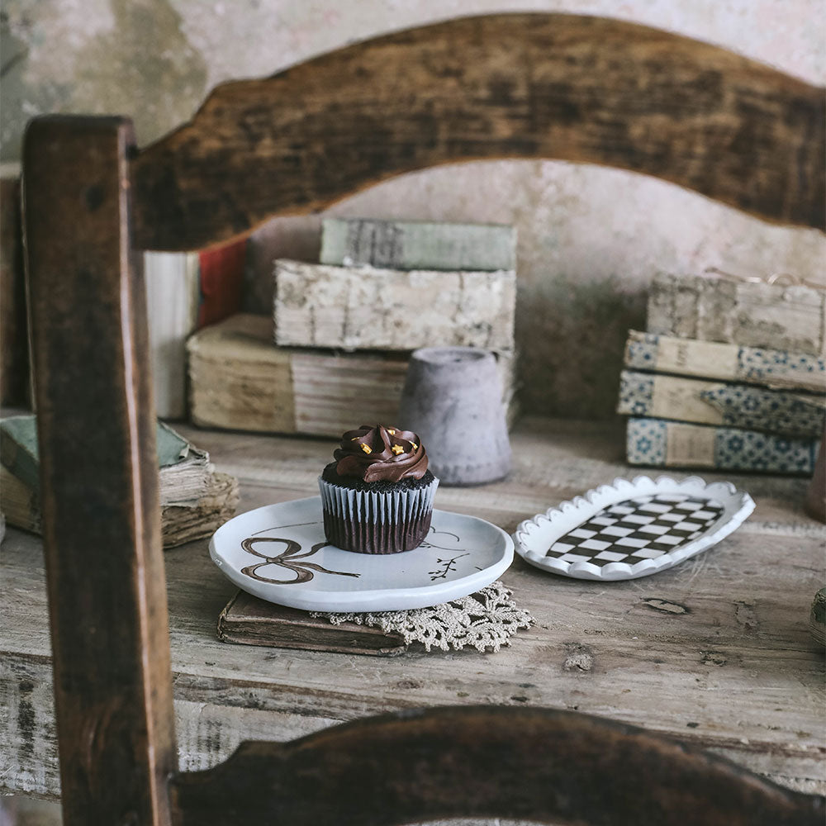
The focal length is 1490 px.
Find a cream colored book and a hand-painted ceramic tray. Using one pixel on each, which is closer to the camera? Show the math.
Cream colored book: at (294, 382), depth ≈ 113.3 cm
Hand-painted ceramic tray: at (348, 576), depth ≈ 83.5 cm
Compare the depths: 83.5 < 113.3
Closer to the camera: hand-painted ceramic tray
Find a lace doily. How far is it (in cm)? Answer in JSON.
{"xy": [450, 620], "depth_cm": 80.3}
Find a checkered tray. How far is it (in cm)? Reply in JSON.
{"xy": [633, 527], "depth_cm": 94.3}
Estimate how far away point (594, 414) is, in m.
1.237
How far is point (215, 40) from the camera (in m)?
1.215
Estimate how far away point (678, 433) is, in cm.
107.9
